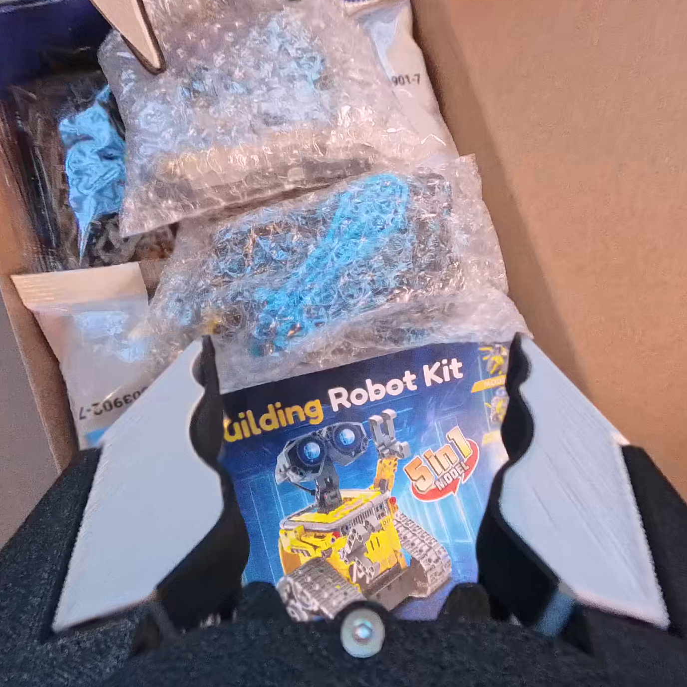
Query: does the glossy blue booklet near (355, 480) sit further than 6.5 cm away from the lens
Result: Yes
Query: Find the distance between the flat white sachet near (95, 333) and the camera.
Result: 17.8 cm
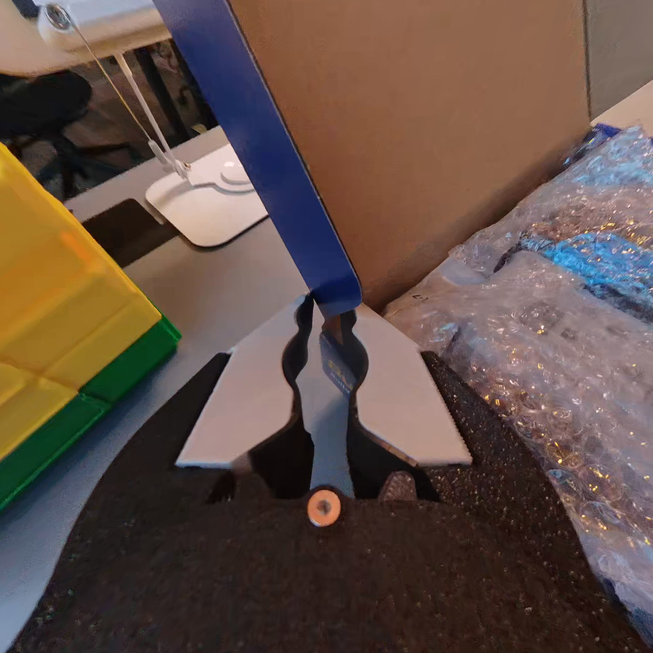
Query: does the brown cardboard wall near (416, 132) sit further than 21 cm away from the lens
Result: No
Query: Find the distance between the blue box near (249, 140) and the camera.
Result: 10.2 cm
